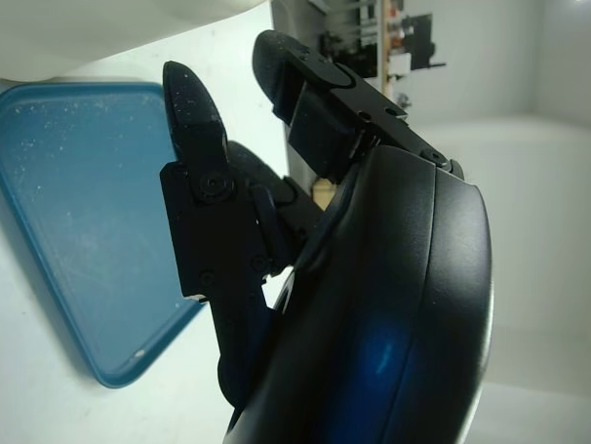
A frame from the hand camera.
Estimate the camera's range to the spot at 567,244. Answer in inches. About 123.5 in
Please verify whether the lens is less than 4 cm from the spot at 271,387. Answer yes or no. No
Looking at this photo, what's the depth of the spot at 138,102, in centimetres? About 26.3 cm
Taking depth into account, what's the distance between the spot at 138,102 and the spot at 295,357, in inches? About 11.3 in
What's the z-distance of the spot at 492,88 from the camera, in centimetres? About 353.8 cm
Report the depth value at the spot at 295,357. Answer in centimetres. About 5.7 cm
